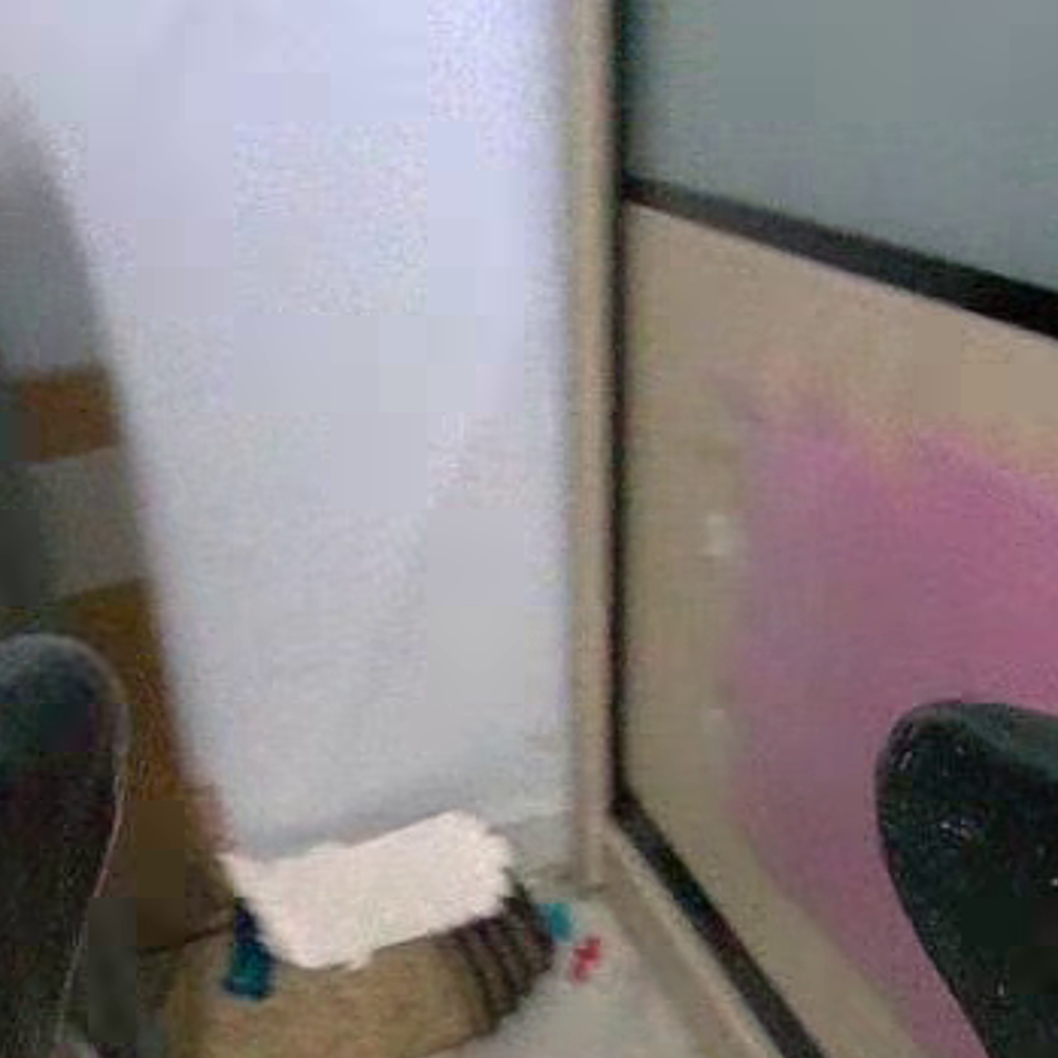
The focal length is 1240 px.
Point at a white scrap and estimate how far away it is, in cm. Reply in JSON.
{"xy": [328, 904], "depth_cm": 112.6}
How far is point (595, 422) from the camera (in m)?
1.016
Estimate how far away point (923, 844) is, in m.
0.096
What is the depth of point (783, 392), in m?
0.768
